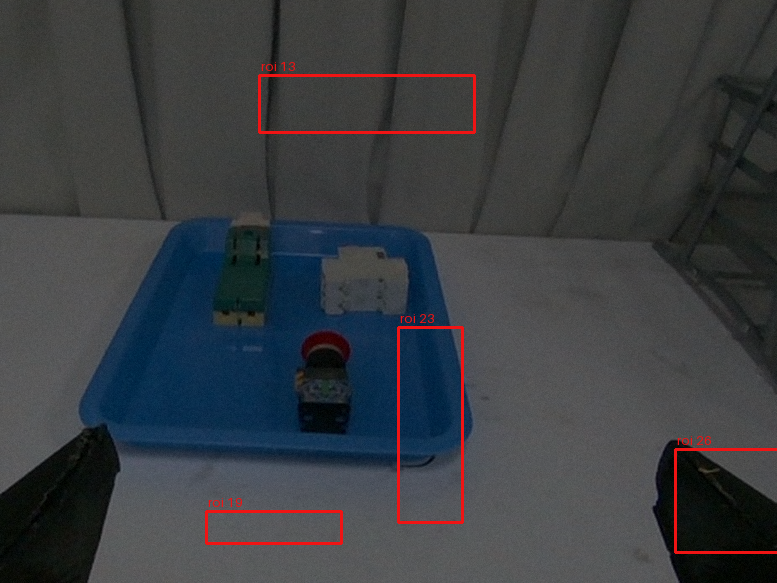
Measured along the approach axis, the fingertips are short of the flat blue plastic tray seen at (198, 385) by 32.9 centimeters.
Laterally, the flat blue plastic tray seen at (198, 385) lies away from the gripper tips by 9.6 centimeters to the left.
